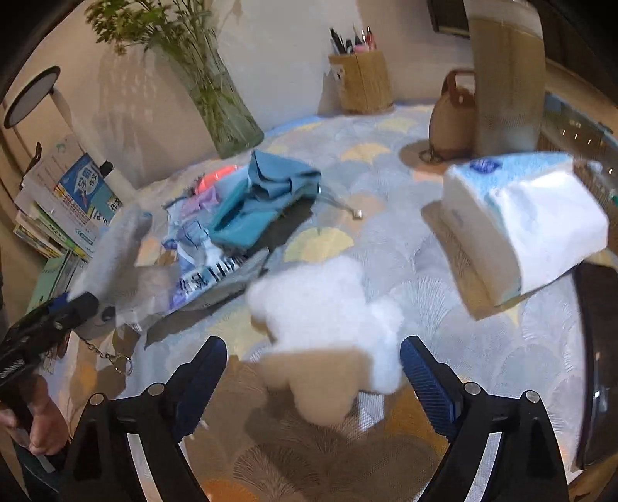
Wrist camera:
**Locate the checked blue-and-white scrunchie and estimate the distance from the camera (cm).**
The camera can't see the checked blue-and-white scrunchie from here.

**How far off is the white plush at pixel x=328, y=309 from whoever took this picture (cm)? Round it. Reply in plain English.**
In camera coordinates, the white plush at pixel x=328, y=309 has a depth of 14 centimetres.

